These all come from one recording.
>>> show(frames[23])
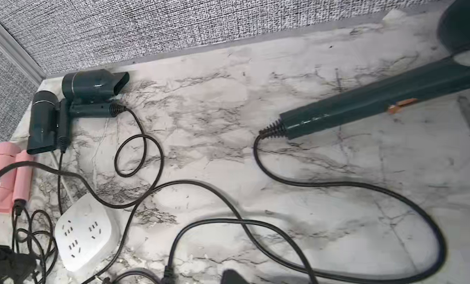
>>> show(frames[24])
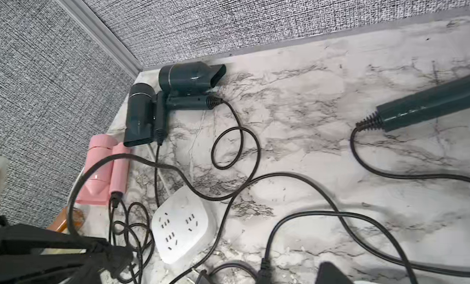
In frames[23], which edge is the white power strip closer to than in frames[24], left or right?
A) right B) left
B
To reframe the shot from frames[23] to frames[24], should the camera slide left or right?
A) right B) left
B
